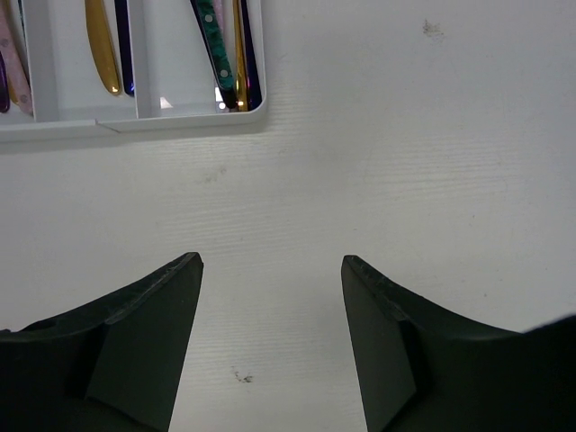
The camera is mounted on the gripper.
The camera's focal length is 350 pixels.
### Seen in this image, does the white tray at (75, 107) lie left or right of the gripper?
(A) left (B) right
(A) left

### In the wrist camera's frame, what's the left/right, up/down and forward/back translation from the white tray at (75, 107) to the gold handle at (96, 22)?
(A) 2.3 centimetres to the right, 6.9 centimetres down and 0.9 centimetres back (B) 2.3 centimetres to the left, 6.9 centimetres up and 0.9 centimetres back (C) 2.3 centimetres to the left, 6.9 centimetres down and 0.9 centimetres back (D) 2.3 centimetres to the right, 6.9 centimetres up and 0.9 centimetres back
(D) 2.3 centimetres to the right, 6.9 centimetres up and 0.9 centimetres back

